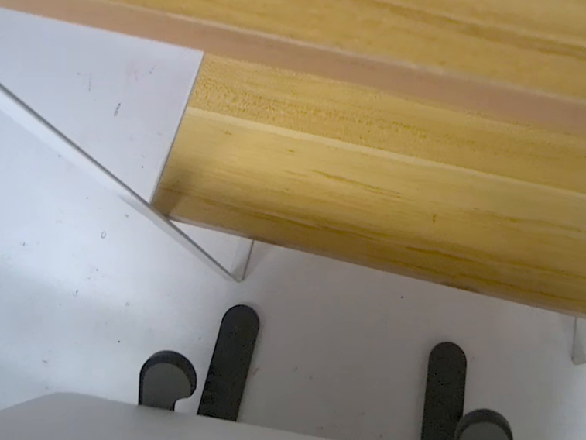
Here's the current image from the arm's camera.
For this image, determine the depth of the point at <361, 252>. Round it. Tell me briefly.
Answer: About 27 cm from the camera.
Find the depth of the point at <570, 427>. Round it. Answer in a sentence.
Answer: It's about 38 cm away.
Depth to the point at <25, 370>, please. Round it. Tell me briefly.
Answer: Approximately 44 cm.
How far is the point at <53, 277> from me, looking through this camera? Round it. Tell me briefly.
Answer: Roughly 46 cm.
